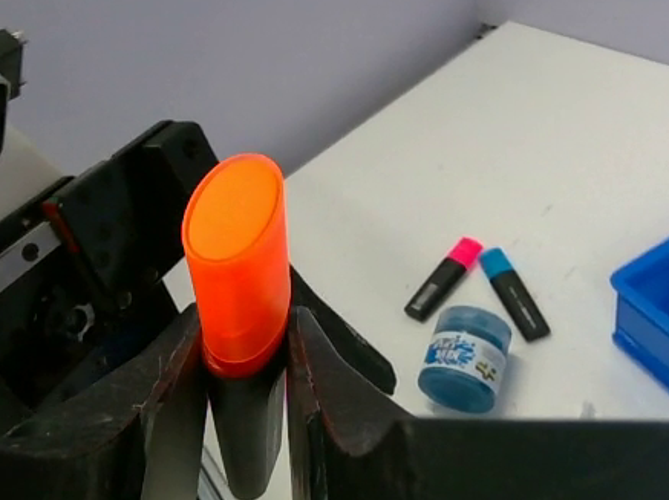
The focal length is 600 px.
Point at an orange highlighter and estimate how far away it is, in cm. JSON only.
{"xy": [234, 224], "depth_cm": 9.9}
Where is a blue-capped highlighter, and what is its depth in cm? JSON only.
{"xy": [496, 265], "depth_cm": 59.3}
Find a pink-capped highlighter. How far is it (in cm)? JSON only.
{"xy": [438, 285], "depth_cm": 60.4}
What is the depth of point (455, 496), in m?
0.03
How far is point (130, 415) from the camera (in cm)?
8.1
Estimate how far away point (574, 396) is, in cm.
49.6
